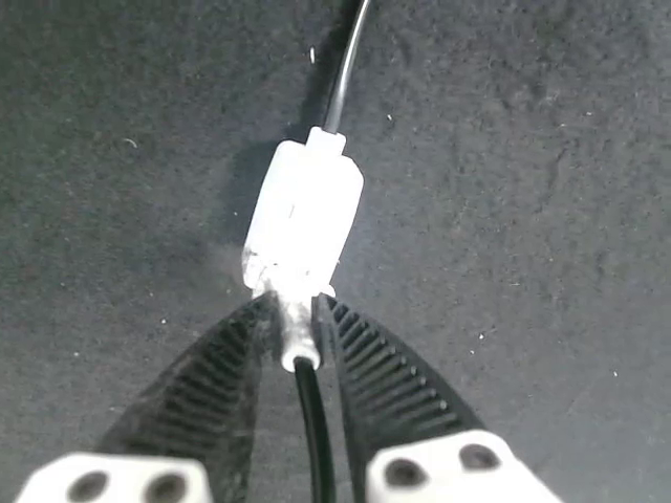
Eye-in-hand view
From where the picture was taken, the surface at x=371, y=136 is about 16.3 cm away.
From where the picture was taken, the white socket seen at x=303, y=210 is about 14.7 cm away.
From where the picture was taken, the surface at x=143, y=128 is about 14.6 cm away.
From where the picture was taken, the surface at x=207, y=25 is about 13.7 cm away.
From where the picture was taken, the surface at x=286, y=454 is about 23.1 cm away.
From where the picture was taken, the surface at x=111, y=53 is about 13.6 cm away.
